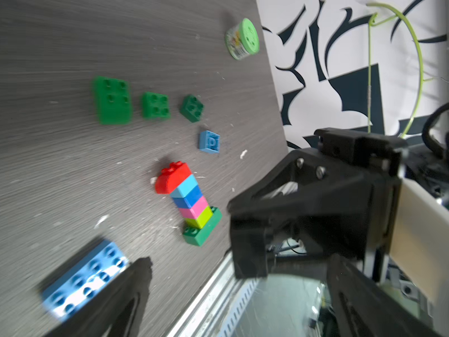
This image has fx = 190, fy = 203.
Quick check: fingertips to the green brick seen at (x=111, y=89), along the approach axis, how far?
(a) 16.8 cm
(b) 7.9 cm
(a)

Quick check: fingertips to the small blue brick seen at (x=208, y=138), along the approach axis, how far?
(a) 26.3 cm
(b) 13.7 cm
(a)

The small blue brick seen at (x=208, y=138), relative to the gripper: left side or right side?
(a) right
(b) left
(b)

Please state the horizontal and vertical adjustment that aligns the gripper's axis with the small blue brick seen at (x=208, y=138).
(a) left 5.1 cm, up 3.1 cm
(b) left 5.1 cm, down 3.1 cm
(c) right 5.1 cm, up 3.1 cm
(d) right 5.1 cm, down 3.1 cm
(b)

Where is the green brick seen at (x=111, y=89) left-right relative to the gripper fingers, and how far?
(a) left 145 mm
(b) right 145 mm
(a)

